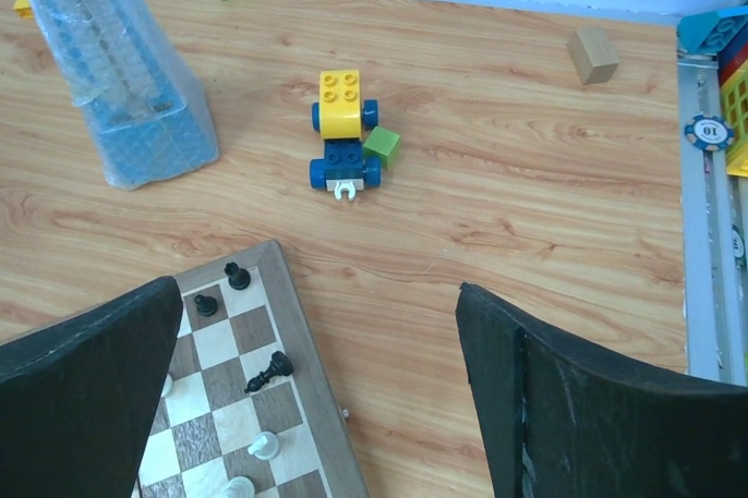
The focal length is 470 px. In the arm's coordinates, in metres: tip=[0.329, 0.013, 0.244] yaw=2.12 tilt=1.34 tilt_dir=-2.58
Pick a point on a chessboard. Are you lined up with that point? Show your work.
Chessboard: pixel (209, 421)
Spot straight below the gripper: (350, 393)
Error right in the image ~ -0.098 m
Error up in the image ~ -0.022 m
Image right, in the arm's axes = (cos(yaw), sin(yaw)) = (cos(2.12), sin(2.12)) = (-0.522, 0.853)
Image up, in the arm's axes = (-sin(yaw), cos(yaw)) = (-0.853, -0.522)
Move = error right * image right + error up * image up = -0.098 * (-0.522, 0.853) + (-0.022) * (-0.853, -0.522) = (0.070, -0.072) m
Goal = tip + move = (0.329, 0.013) + (0.070, -0.072) = (0.399, -0.059) m
Length of the move = sqrt(0.070**2 + (-0.072)**2) = 0.100 m
Lined up (within 0.02 m)? 0.100 >= 0.02, so no
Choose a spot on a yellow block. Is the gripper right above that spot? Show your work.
Yellow block: pixel (338, 89)
Spot straight below the gripper: (350, 393)
Error right in the image ~ -0.002 m
Error up in the image ~ 0.216 m
Image right, in the arm's axes = (cos(yaw), sin(yaw)) = (cos(2.12), sin(2.12)) = (-0.522, 0.853)
Image up, in the arm's axes = (-sin(yaw), cos(yaw)) = (-0.853, -0.522)
Move = error right * image right + error up * image up = -0.002 * (-0.522, 0.853) + 0.216 * (-0.853, -0.522) = (-0.183, -0.114) m
Goal = tip + move = (0.329, 0.013) + (-0.183, -0.114) = (0.146, -0.101) m
Length of the move = sqrt((-0.183)**2 + (-0.114)**2) = 0.216 m
Lined up (within 0.02 m)? 0.216 >= 0.02, so no
